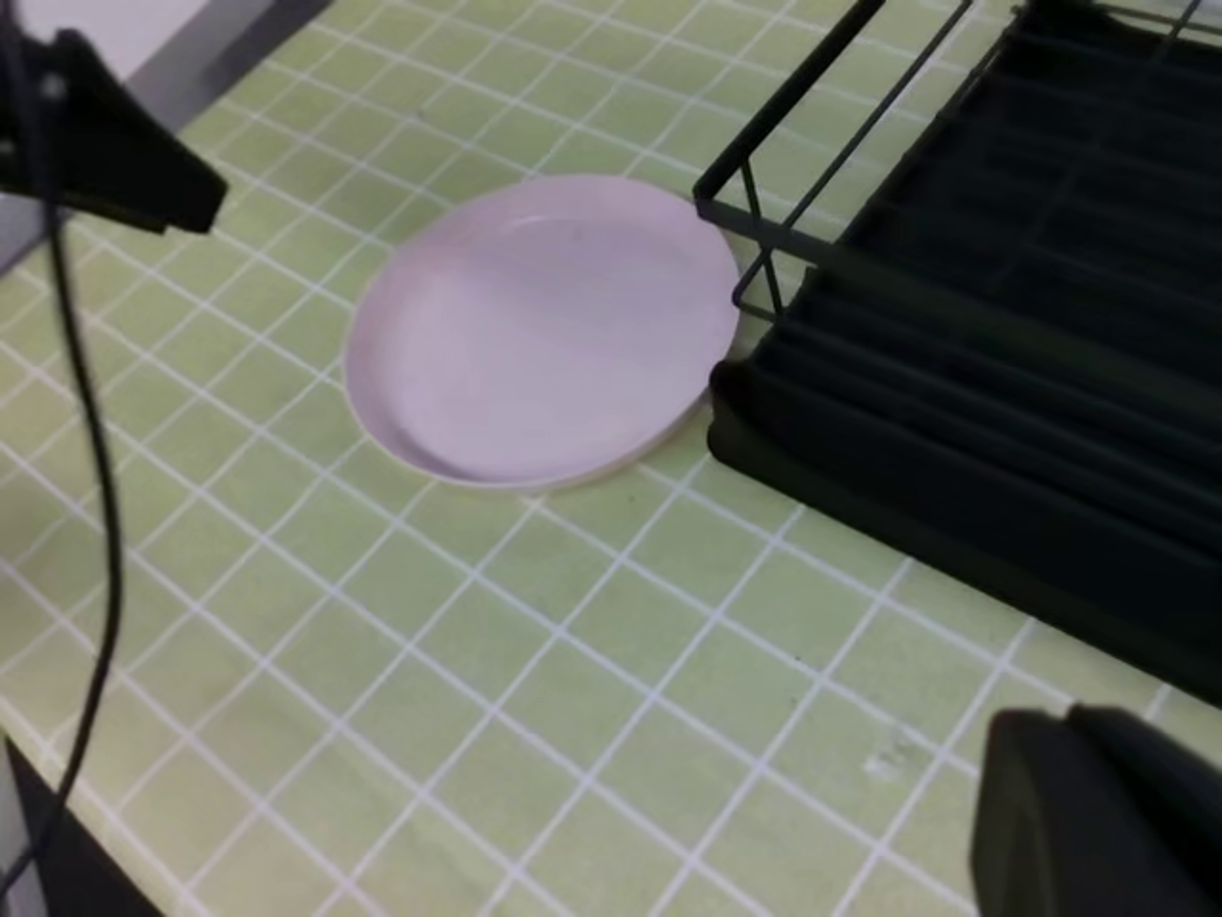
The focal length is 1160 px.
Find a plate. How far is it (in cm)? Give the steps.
Location: (545, 333)
Edge pixels: (350, 333), (732, 333)
Size in the image = 732 - 350 = 382 px
Actual size ≈ 19.7 cm
Depth = focal length · actual size / size in the image = 1160 · 19.7 / 382 = 59.8 cm
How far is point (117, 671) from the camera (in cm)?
53.5
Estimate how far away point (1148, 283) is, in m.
0.493
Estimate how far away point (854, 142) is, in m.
0.555
